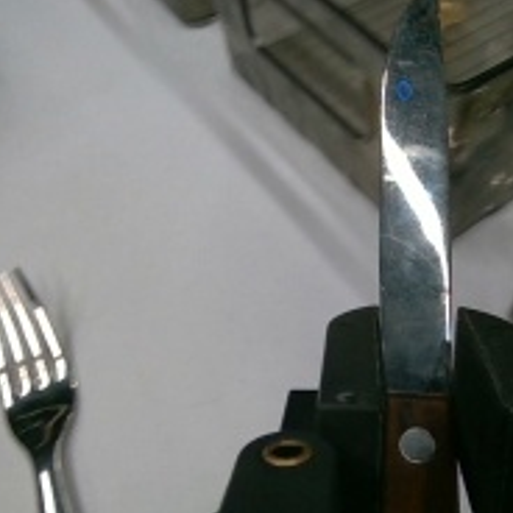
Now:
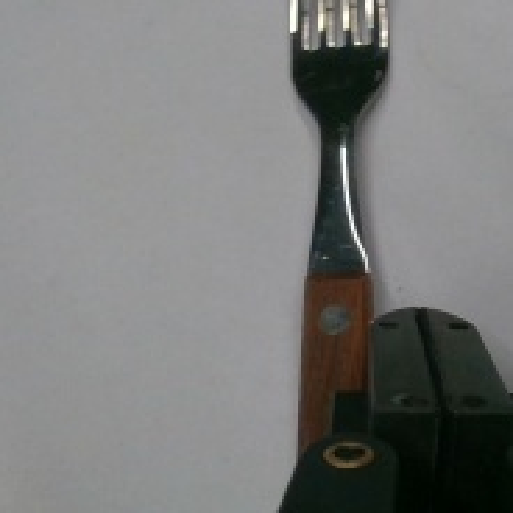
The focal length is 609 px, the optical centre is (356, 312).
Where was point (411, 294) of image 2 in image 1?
out of view
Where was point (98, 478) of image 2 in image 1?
out of view
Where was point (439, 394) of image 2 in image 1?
on the gripper
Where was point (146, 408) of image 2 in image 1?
out of view
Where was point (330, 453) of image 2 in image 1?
on the gripper
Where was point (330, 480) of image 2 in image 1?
on the gripper
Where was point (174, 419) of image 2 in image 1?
out of view
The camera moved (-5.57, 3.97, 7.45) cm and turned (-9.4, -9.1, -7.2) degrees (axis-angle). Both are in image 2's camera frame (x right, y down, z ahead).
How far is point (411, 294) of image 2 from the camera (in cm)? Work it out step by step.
Match in image 1: out of view, so can't triangulate
Depth by eye ≈ 12.2 cm
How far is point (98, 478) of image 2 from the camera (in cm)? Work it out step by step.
Match in image 1: out of view, so can't triangulate
Depth by eye ≈ 11.6 cm
